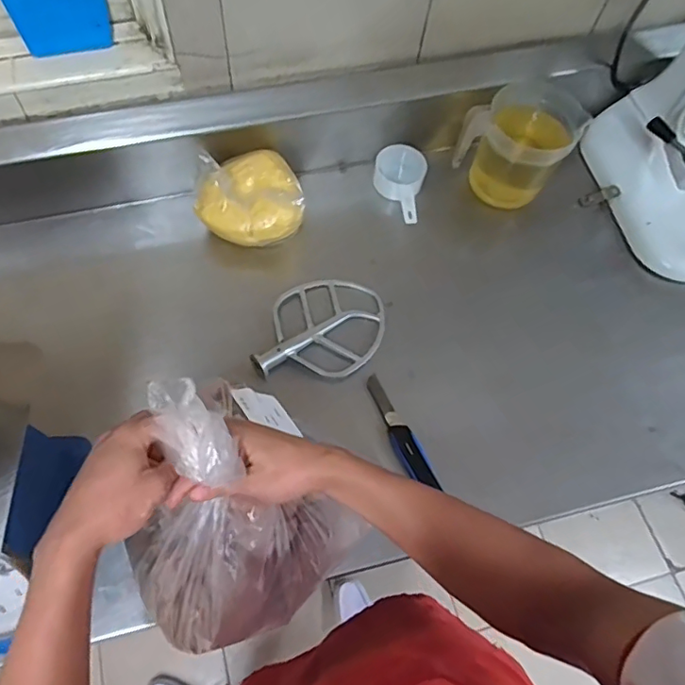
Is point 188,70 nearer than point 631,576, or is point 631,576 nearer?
point 188,70

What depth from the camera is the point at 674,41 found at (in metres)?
0.88

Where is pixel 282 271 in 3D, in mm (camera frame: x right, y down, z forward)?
(-106, -122, 901)

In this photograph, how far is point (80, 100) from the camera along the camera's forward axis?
2.396 feet

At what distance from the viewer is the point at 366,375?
0.77 m

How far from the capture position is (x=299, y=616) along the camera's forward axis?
4.445ft

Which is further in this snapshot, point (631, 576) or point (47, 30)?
point (631, 576)

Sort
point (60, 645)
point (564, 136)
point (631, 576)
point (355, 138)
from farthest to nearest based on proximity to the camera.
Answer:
point (631, 576) → point (355, 138) → point (564, 136) → point (60, 645)

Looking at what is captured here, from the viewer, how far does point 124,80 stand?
72.6 centimetres

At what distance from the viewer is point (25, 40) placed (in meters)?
0.69

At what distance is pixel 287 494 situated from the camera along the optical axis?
1.461ft

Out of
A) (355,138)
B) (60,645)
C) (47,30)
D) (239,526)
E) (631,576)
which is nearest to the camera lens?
(60,645)

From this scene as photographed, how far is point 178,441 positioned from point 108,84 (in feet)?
1.91

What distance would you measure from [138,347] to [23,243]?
0.24 metres

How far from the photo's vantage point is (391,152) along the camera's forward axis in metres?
0.90

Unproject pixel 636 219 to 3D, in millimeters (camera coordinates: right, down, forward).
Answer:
(476, -201, 896)

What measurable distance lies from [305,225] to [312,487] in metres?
0.56

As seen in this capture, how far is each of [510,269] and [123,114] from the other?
0.72 metres

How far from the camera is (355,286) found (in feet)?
2.73

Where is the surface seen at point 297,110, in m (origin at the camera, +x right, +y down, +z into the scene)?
(-0.073, -0.364, 0.826)

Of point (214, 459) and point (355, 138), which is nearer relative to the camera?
point (214, 459)

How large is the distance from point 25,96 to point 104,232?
0.21 meters

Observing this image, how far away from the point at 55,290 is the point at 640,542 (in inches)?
61.63
